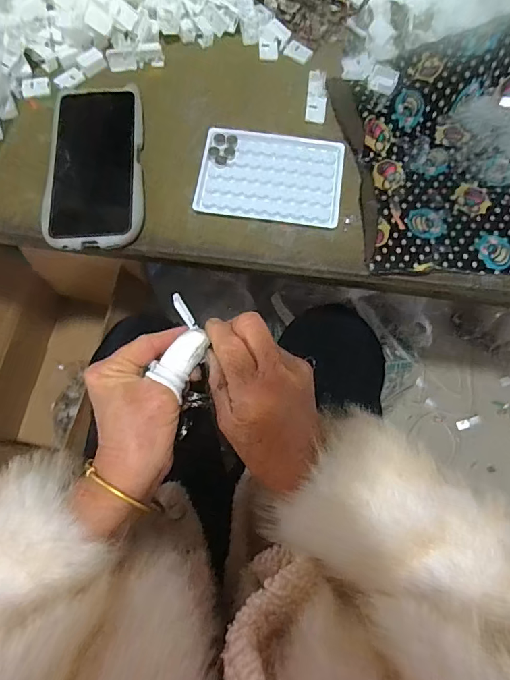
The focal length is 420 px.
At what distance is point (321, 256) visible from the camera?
37.2 centimetres

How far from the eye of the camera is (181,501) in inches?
16.10

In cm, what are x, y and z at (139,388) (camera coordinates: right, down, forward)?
(-7.8, 3.3, 28.9)

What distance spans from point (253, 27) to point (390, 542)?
0.500 metres

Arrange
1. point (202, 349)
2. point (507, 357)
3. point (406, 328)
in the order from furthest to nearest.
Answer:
point (507, 357)
point (406, 328)
point (202, 349)

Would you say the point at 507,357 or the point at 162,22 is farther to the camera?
the point at 507,357

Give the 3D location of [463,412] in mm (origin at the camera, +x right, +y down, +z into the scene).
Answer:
(510, 178, 1038)

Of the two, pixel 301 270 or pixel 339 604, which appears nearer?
pixel 339 604

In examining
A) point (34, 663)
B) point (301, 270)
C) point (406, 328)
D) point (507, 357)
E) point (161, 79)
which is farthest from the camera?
point (507, 357)

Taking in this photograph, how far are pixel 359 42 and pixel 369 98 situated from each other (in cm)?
8.6

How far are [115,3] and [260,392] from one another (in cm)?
42.8

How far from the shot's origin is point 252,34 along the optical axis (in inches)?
17.72

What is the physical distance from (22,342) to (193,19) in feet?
2.444

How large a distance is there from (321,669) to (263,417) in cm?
12.7

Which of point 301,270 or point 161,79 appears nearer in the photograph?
point 301,270

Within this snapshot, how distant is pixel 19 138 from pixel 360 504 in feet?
1.453

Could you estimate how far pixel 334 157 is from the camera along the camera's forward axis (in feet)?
1.322

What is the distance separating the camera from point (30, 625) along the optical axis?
0.701 feet

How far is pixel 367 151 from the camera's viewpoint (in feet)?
1.304

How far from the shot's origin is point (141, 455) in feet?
0.903

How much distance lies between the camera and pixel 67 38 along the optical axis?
0.423 metres

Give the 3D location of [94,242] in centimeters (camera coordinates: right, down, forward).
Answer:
(-13.8, -8.4, 36.5)

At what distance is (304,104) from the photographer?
42.1 centimetres
